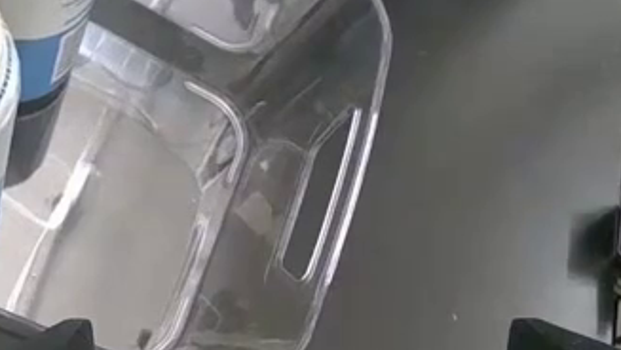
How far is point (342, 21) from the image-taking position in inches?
10.56

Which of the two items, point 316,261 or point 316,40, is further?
point 316,40

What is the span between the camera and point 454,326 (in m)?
0.349

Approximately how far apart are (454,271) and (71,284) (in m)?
0.215

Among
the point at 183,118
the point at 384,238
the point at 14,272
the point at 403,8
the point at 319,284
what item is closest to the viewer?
the point at 319,284

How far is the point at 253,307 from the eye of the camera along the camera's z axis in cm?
24.1

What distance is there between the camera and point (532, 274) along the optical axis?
0.393 metres

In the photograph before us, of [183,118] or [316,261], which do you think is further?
[183,118]

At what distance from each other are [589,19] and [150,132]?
0.380 metres

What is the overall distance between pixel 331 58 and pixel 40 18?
0.122m

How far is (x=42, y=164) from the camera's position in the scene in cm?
26.6

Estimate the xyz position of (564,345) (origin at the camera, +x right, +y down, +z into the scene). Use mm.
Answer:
(38, 26, 94)

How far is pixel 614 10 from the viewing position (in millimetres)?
538

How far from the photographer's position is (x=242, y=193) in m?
0.307

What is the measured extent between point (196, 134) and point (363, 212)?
10.2 centimetres

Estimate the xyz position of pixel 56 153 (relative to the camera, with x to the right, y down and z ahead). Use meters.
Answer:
(-0.116, -0.010, 0.271)

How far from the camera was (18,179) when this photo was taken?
0.849 feet

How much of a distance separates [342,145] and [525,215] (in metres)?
0.215

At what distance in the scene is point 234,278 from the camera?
0.908ft

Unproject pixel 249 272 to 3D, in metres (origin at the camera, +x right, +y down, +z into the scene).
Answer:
(-0.027, 0.043, 0.265)

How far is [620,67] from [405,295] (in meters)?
0.300

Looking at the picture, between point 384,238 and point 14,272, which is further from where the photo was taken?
point 384,238

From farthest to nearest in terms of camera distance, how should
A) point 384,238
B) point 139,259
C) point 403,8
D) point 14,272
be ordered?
1. point 403,8
2. point 384,238
3. point 139,259
4. point 14,272
